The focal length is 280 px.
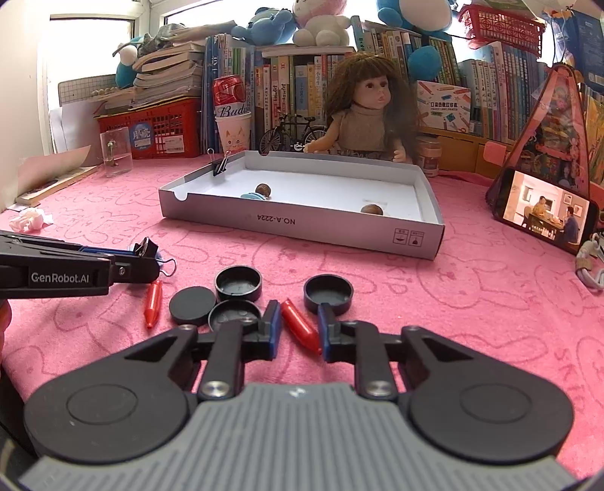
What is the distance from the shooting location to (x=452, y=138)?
1.579 ft

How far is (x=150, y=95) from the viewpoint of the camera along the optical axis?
575mm

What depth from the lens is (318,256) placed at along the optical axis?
24.2 cm

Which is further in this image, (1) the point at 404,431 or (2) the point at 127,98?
(2) the point at 127,98

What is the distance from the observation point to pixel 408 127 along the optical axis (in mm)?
449

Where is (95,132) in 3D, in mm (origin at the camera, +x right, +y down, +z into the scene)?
(-625, -335, 651)

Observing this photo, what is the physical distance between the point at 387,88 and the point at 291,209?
0.33 meters

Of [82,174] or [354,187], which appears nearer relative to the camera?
[354,187]

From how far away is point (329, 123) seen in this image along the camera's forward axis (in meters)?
0.51

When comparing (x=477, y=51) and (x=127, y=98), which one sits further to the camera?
(x=127, y=98)

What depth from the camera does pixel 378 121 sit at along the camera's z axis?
17.74 inches

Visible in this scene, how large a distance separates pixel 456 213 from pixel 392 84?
0.852 ft

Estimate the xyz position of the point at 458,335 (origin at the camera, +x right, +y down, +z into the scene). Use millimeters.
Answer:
(105, 62, 157)

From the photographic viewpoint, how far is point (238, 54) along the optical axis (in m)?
0.54

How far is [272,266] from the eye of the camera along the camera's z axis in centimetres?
22.8

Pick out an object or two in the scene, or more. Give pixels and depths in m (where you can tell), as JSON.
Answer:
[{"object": "red cap", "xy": [301, 325], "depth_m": 0.159}, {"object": "grey shallow box", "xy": [302, 223], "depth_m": 0.256}, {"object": "phone", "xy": [548, 212]}]

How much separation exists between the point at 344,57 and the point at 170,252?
523mm

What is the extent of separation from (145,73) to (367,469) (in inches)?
31.99
